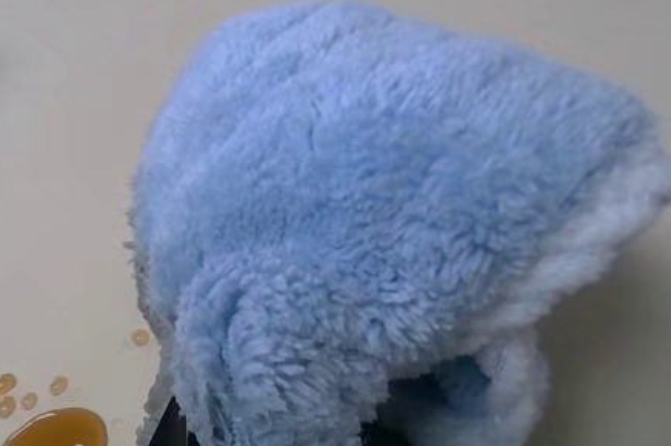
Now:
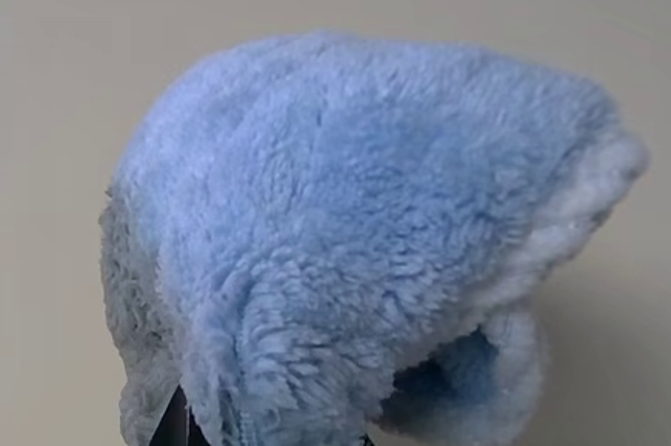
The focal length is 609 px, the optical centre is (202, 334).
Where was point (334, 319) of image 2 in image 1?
moved
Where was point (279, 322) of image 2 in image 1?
moved
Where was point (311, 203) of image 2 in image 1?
moved
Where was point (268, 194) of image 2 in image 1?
moved
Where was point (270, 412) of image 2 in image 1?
moved
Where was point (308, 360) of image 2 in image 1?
moved
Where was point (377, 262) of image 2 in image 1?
moved
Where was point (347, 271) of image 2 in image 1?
moved
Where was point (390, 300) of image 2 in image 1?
moved
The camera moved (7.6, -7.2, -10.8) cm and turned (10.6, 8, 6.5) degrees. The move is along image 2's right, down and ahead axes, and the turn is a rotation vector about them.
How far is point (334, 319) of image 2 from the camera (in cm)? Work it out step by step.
In image 1: it moved, so can't triangulate
Depth ≈ 7.8 cm
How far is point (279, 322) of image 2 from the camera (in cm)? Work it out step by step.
In image 1: it moved, so can't triangulate
Depth ≈ 7.8 cm
